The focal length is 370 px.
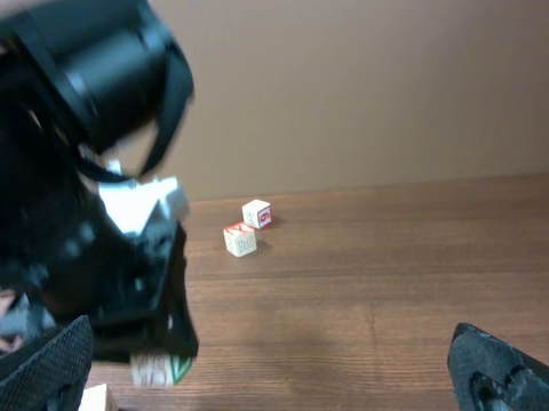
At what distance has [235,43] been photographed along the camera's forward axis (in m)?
0.54

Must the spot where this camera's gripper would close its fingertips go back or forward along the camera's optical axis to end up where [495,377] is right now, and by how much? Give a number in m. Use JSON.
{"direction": "back", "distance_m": 0.019}

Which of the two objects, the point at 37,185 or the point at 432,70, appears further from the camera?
the point at 432,70

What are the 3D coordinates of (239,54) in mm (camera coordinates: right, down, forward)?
(-51, -222, 541)

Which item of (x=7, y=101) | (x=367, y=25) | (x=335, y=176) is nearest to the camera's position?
(x=7, y=101)

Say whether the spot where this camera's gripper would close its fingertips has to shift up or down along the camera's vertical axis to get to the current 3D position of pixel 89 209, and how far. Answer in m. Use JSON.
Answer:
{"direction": "up", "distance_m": 0.033}

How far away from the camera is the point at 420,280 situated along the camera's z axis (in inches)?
15.40

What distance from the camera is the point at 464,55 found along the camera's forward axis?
531 mm

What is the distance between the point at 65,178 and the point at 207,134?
0.45 metres

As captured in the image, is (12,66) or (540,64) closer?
(12,66)

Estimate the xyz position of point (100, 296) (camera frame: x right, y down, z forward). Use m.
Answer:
(-0.087, 0.045, 0.183)

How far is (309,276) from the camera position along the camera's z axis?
41.7cm

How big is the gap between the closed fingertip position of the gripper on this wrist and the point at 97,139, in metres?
0.12

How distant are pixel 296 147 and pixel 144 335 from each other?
45.6 centimetres

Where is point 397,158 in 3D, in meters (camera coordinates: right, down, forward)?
(0.200, -0.077, 0.604)

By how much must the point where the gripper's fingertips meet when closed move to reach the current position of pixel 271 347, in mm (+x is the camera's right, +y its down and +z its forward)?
(-1, 92, 235)

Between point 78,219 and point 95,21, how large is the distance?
0.286 feet

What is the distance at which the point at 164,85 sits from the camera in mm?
175

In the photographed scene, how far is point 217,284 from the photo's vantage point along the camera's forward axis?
42.2 cm

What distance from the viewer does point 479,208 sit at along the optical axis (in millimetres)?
514

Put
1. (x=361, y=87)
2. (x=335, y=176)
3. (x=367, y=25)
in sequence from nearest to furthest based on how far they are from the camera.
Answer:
(x=367, y=25)
(x=361, y=87)
(x=335, y=176)

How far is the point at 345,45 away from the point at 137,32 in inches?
16.95

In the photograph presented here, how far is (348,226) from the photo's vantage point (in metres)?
0.51

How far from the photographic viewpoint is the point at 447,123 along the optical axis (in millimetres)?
575

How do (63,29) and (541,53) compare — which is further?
(541,53)

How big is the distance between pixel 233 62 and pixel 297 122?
0.13 meters

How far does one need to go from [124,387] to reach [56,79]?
0.26m
